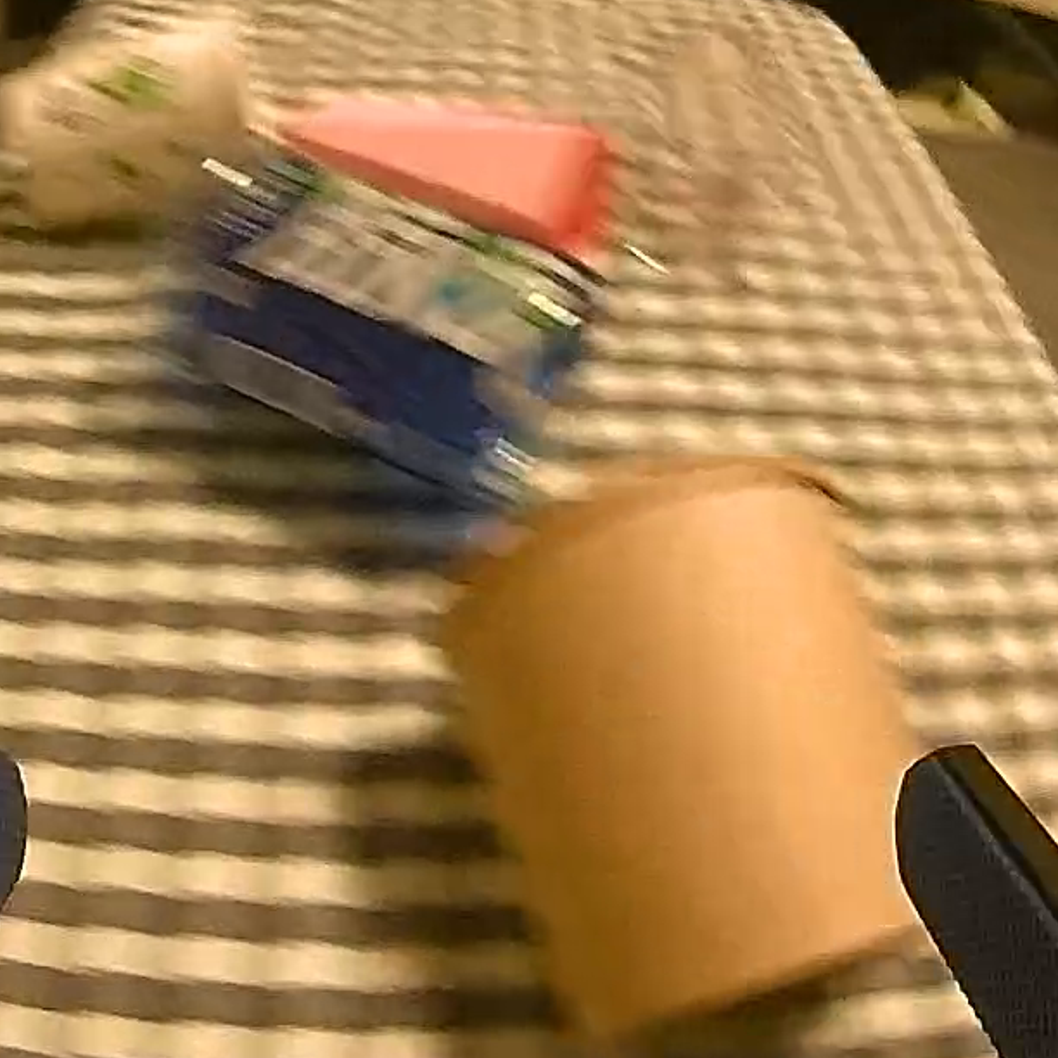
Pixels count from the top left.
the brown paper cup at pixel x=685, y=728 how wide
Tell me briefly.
About 7.2 cm, judging by the image.
